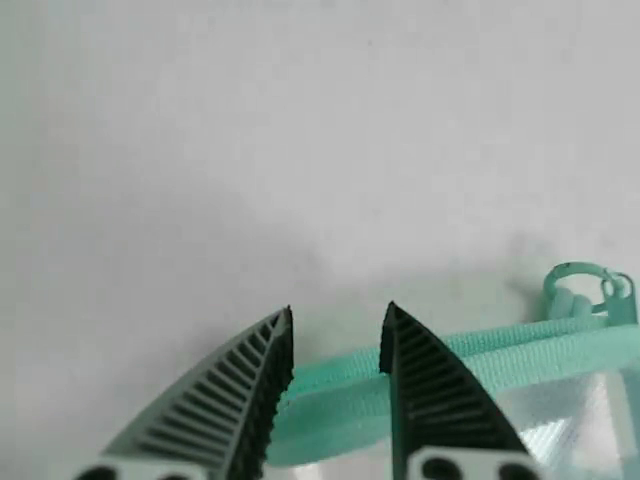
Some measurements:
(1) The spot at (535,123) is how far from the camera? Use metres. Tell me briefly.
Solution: The spot at (535,123) has a depth from the camera of 0.180m.
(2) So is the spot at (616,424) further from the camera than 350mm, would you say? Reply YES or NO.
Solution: NO
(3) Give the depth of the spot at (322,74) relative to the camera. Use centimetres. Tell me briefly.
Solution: Along the camera's viewing axis, the spot at (322,74) is 17.2cm out.
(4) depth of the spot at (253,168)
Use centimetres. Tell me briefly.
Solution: In this image, the depth of the spot at (253,168) is roughly 16.5cm.
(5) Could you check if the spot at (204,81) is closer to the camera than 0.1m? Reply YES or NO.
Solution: NO
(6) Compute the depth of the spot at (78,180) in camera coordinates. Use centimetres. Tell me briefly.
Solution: The spot at (78,180) has a depth from the camera of 15.7cm.
